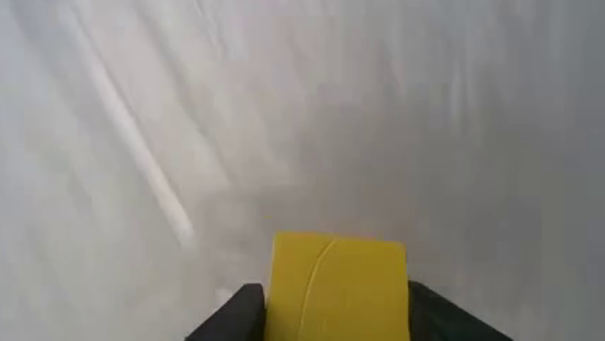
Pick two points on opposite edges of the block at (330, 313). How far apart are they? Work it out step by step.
Actual size ≈ 2.9 cm
Edge pixels: (267, 309), (409, 319)
Size in the image = √((409 - 267)² + (319 - 309)²) = 142 px
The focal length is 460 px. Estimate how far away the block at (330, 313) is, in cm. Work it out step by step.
Distance from the camera = focal length × actual size / size in the image = 460 × 2.9 / 142 = 9.4 cm
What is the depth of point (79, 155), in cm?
13.4
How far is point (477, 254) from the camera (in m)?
0.125
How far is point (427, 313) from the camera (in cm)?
8.6
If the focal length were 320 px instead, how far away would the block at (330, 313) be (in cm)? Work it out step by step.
Distance from the camera = focal length × actual size / size in the image = 320 × 2.9 / 142 = 6.5 cm
